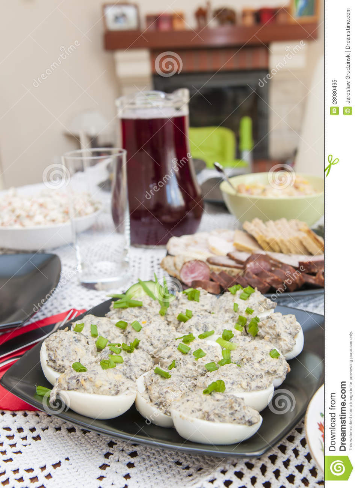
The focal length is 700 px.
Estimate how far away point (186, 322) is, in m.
0.701
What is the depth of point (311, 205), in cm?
97.1
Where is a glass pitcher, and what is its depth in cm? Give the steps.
Position in the image: (159, 166)
Edge pixels: (151, 91), (165, 243)
Size in the image = √((165 - 151)² + (243 - 91)²) = 153 px
Real size ≈ 21.3 cm
Distance from the camera = focal length × real size / size in the image = 700 × 21.3 / 153 = 97.5 cm
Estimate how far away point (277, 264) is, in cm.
82.1
